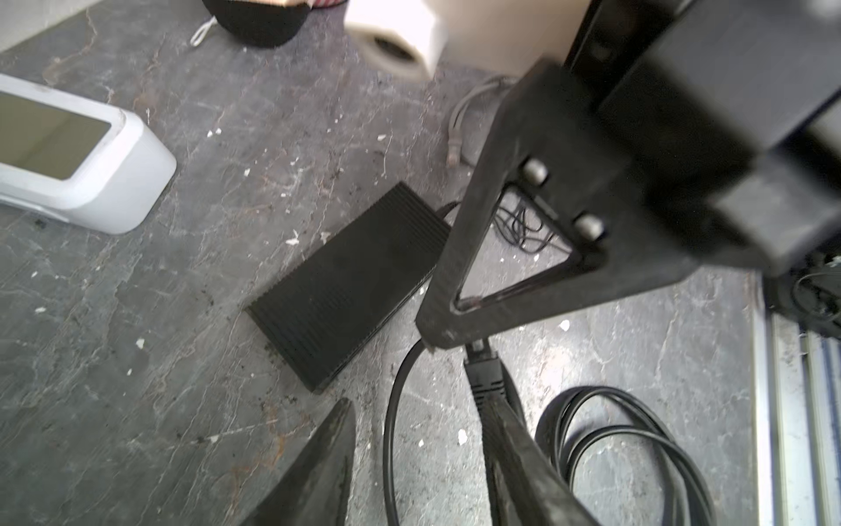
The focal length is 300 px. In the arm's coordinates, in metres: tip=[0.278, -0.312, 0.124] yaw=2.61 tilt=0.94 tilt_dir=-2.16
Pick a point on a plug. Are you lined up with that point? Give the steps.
Plug: at (484, 371)
Spot straight below the gripper: (402, 415)
Offset right in the image ≈ 0.026 m
Offset up in the image ≈ 0.014 m
Image right, in the arm's axes = (cos(yaw), sin(yaw)) = (cos(2.61), sin(2.61)) = (-0.862, 0.507)
Image up, in the arm's axes = (-sin(yaw), cos(yaw)) = (-0.507, -0.862)
Move = offset right · image right + offset up · image up = 0.026 · (-0.862, 0.507) + 0.014 · (-0.507, -0.862) = (-0.030, 0.001) m
New position = tip + move = (0.278, -0.312) + (-0.030, 0.001) = (0.248, -0.311) m
Length of the move = √((-0.030)² + 0.001²) = 0.030 m
Lined up (within 0.02 m)? 0.030 ≥ 0.02, so no
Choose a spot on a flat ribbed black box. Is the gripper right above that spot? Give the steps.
Flat ribbed black box: at (351, 282)
Spot straight below the gripper: (402, 415)
Offset right in the image ≈ -0.037 m
Offset up in the image ≈ 0.075 m
Image right, in the arm's axes = (cos(yaw), sin(yaw)) = (cos(2.61), sin(2.61)) = (-0.862, 0.507)
Image up, in the arm's axes = (-sin(yaw), cos(yaw)) = (-0.507, -0.862)
Move = offset right · image right + offset up · image up = -0.037 · (-0.862, 0.507) + 0.075 · (-0.507, -0.862) = (-0.006, -0.083) m
New position = tip + move = (0.278, -0.312) + (-0.006, -0.083) = (0.272, -0.395) m
Length of the move = √((-0.006)² + (-0.083)²) = 0.083 m
Lined up (within 0.02 m)? 0.083 ≥ 0.02, so no
